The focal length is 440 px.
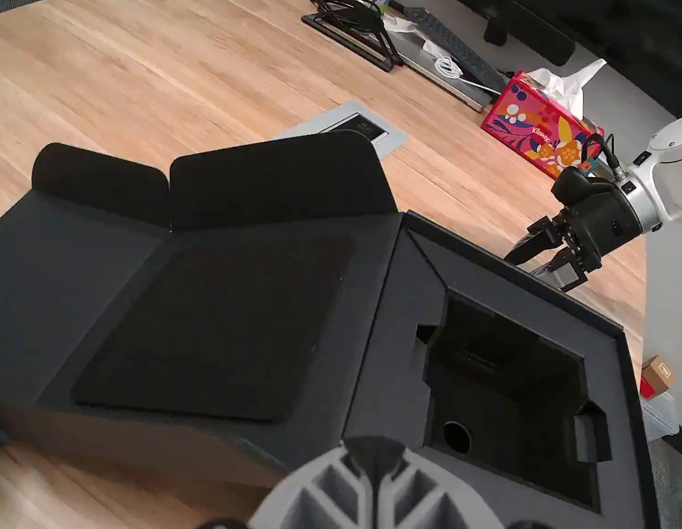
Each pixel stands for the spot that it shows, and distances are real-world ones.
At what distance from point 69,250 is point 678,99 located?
1275 millimetres

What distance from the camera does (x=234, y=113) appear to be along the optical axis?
622 millimetres

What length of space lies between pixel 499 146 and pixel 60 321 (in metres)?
0.85

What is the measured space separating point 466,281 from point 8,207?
40.8 centimetres

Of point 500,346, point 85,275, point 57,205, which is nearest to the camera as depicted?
point 500,346

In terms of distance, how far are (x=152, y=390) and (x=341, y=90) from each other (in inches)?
26.55

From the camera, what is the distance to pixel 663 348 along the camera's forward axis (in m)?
1.42

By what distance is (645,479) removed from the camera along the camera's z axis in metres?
0.24

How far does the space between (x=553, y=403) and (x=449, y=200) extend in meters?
0.42

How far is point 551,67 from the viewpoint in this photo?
1.18 meters

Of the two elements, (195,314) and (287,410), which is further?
(195,314)

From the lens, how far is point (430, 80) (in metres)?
1.00

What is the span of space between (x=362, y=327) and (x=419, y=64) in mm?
915

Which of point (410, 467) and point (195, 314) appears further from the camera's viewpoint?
point (195, 314)

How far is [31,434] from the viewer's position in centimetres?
23.1

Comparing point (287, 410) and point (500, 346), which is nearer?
point (287, 410)

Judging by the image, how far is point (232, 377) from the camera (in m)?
0.23

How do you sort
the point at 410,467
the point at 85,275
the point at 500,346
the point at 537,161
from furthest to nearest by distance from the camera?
the point at 537,161, the point at 85,275, the point at 500,346, the point at 410,467

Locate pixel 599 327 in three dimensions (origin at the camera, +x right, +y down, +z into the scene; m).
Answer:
(0.211, 0.048, 0.334)

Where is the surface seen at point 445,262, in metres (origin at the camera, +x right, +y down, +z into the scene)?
(0.075, -0.003, 0.315)

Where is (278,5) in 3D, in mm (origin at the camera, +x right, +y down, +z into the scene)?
(-140, -574, 989)

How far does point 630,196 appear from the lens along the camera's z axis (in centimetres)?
46.0

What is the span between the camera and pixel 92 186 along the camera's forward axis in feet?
1.28
